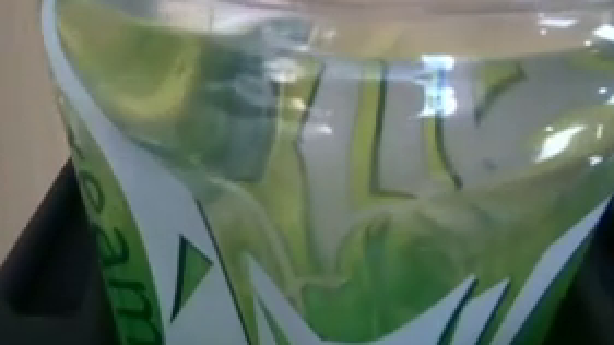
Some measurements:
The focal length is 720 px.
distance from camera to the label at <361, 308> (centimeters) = 7.5
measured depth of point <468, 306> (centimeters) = 7.6
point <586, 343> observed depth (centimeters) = 8.0
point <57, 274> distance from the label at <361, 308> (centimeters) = 3.7
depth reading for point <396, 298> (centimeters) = 7.5
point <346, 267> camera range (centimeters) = 7.5
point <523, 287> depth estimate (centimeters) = 7.8
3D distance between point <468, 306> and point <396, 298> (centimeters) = 0.8
